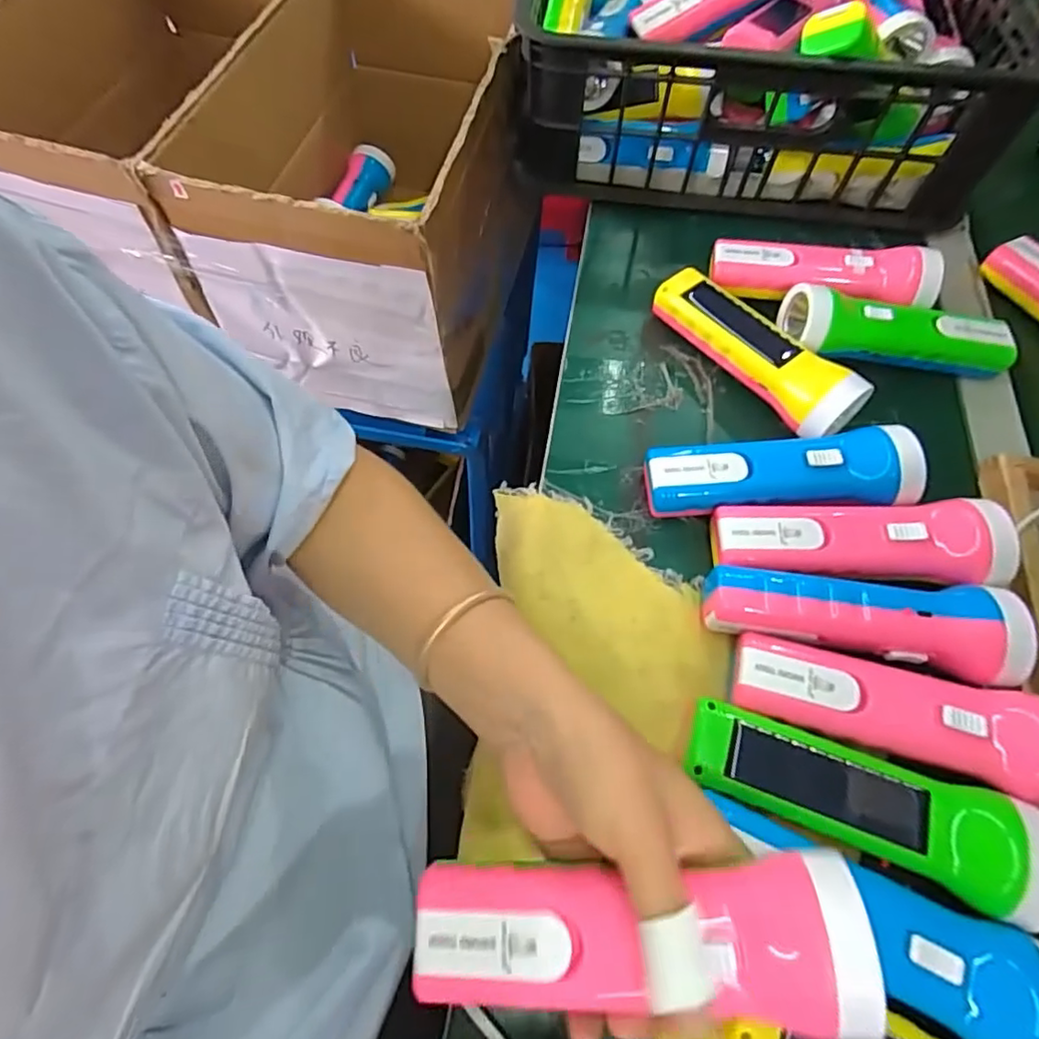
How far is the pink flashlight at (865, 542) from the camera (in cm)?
36.7
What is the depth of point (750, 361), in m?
0.410
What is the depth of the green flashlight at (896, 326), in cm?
44.5
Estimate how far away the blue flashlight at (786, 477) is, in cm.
38.9
